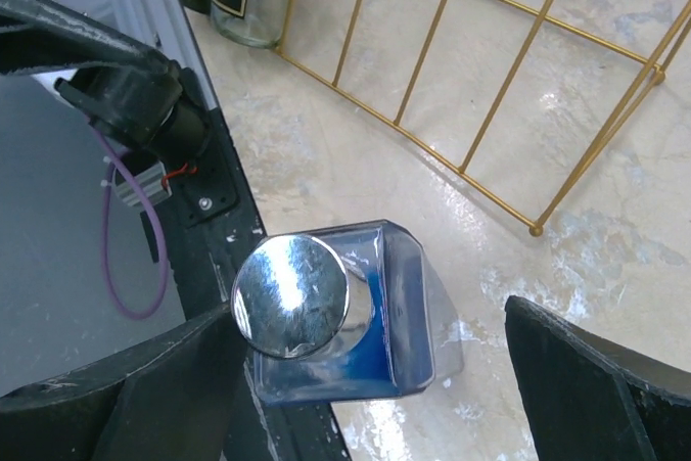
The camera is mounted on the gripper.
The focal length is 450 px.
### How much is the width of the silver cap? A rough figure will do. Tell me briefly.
Around 31 millimetres across.

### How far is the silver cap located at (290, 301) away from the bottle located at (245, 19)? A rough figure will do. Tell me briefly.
~458 millimetres

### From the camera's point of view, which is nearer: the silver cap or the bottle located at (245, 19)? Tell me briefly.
I'd say the silver cap.

